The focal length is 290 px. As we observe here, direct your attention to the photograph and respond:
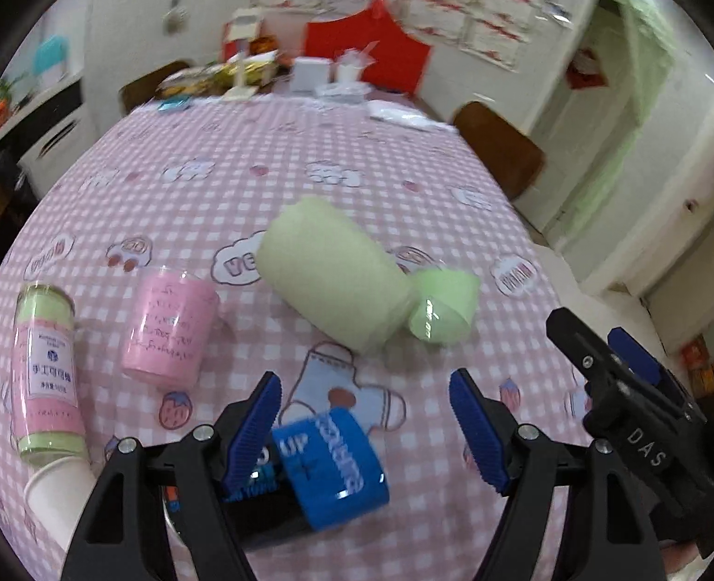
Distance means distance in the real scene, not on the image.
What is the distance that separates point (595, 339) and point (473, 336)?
0.164 meters

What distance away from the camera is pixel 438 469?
175mm

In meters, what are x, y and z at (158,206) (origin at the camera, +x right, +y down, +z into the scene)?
(-0.236, -0.101, 0.270)

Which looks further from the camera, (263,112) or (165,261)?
(263,112)

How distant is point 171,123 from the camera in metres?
0.404

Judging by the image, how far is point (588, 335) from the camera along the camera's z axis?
0.316ft

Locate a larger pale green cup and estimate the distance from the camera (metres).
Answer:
(328, 273), 0.178 metres

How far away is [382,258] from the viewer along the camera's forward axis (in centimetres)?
18.8

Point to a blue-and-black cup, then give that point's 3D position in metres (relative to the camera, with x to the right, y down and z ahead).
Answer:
(324, 467), at (-0.015, 0.079, 0.110)

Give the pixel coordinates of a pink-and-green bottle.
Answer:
(46, 375)

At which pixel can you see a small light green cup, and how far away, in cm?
[443,309], 20.4 cm

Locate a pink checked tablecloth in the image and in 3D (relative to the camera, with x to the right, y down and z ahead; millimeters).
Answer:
[315,175], at (-56, -152, 355)

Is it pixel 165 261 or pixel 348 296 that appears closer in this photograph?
pixel 348 296

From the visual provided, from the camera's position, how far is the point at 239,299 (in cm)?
22.6

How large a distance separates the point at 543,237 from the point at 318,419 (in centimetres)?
237.5

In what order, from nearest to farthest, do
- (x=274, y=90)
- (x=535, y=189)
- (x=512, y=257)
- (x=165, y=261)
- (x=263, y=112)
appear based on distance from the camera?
1. (x=165, y=261)
2. (x=512, y=257)
3. (x=263, y=112)
4. (x=274, y=90)
5. (x=535, y=189)

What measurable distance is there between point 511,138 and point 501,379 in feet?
2.189

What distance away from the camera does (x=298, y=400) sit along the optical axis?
7.46 inches

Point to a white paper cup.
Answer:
[60,496]

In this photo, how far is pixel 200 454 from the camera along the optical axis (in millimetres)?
61

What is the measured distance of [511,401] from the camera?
0.718ft

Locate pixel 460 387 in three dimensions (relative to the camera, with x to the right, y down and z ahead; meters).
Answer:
(0.041, 0.038, 0.103)

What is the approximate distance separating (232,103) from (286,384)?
0.608 metres
